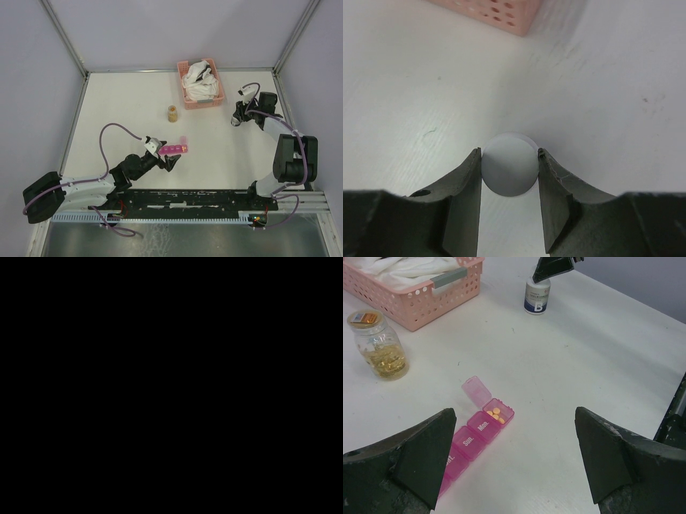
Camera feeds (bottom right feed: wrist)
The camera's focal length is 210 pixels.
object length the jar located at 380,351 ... 9.7 cm
